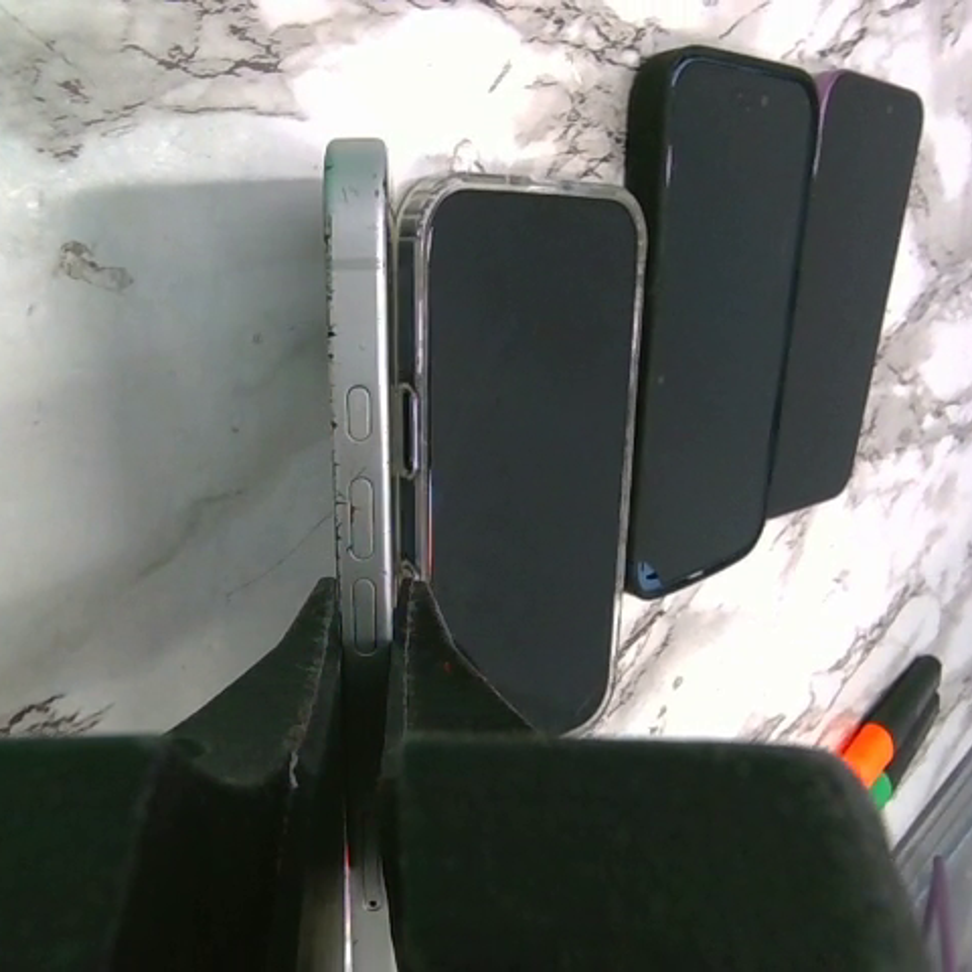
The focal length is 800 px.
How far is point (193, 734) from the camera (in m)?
0.078
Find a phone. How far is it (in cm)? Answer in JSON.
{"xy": [719, 122], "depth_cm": 20.8}
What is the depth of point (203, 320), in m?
0.146
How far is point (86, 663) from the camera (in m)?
0.147
